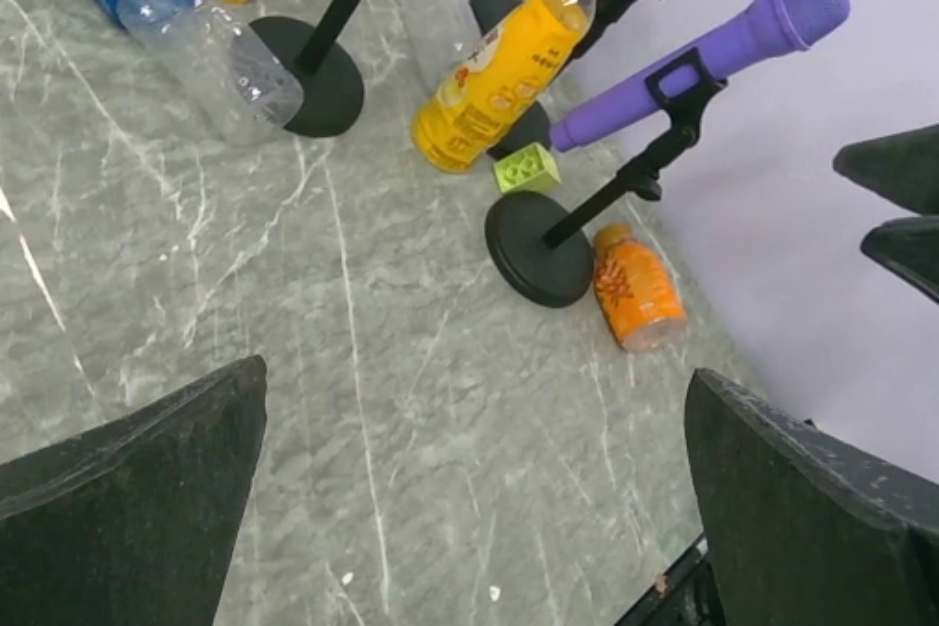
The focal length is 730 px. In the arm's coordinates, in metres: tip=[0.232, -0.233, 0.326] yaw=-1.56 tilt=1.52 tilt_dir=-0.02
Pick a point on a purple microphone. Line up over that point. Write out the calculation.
Purple microphone: at (713, 54)
Where the gripper would land: (123, 622)
Error right in the picture ≈ 0.216 m
Error up in the picture ≈ 0.348 m
Picture right, in the arm's axes = (cos(yaw), sin(yaw)) = (cos(-1.56), sin(-1.56)) = (0.011, -1.000)
Picture up, in the arm's axes = (-sin(yaw), cos(yaw)) = (1.000, 0.011)
Move = error right × picture right + error up × picture up = 0.216 × (0.011, -1.000) + 0.348 × (1.000, 0.011) = (0.350, -0.212) m
Target = tip + move = (0.232, -0.233) + (0.350, -0.212) = (0.582, -0.445) m
Length of the move = √(0.350² + (-0.212)²) = 0.409 m
Lined up already (within 0.02 m)? 0.409 ≥ 0.02, so no
